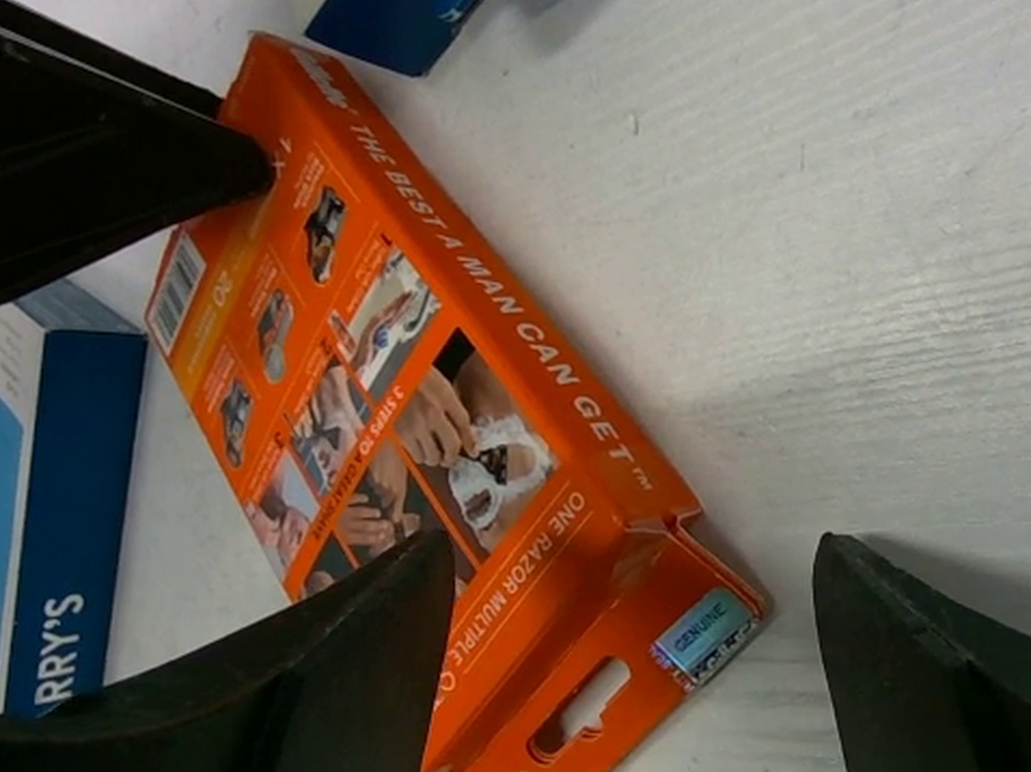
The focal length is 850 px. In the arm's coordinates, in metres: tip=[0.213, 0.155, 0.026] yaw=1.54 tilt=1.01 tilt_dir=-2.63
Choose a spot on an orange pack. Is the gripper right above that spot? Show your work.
Orange pack: at (382, 391)
Where the gripper would land: (637, 535)
Error right in the image ~ -0.069 m
Error up in the image ~ 0.025 m
Image right, in the arm's axes = (cos(yaw), sin(yaw)) = (cos(1.54), sin(1.54)) = (0.031, 1.000)
Image up, in the arm's axes = (-sin(yaw), cos(yaw)) = (-1.000, 0.031)
Move = error right * image right + error up * image up = -0.069 * (0.031, 1.000) + 0.025 * (-1.000, 0.031) = (-0.027, -0.068) m
Goal = tip + move = (0.213, 0.155) + (-0.027, -0.068) = (0.186, 0.087) m
Distance to move = sqrt((-0.027)**2 + (-0.068)**2) = 0.073 m
Lined up (within 0.02 m)? 0.073 >= 0.02, so no
